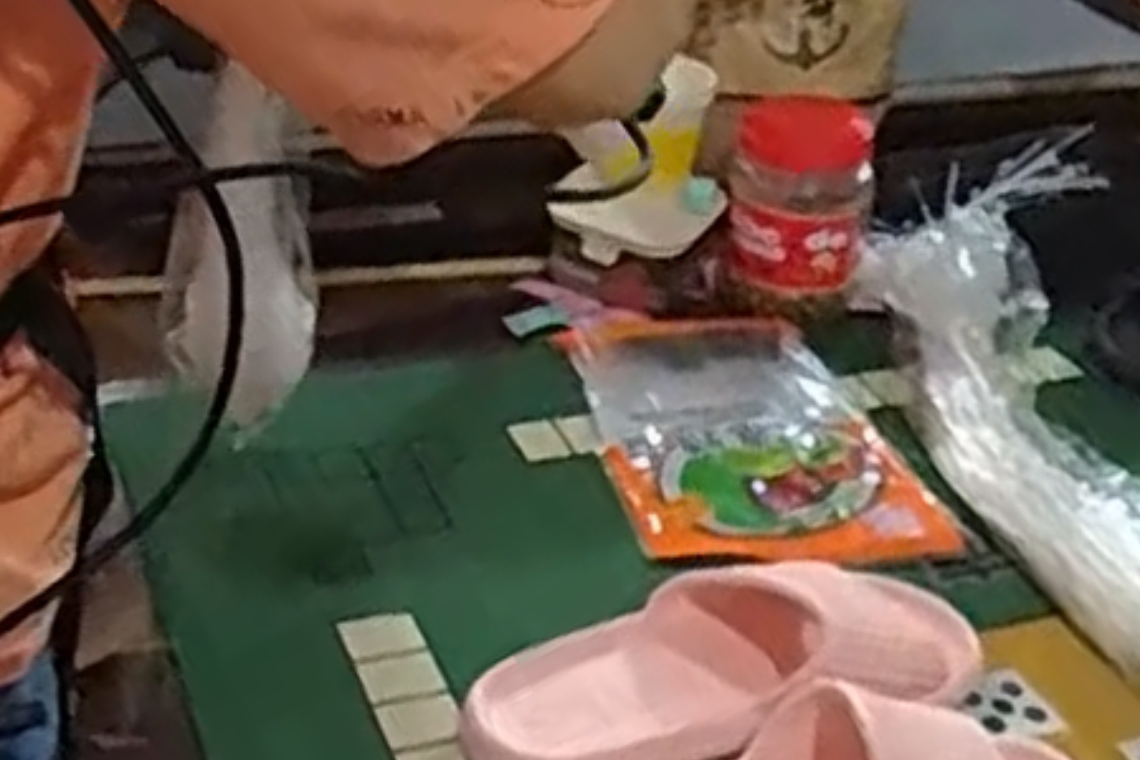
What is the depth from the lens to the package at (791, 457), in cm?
100.4
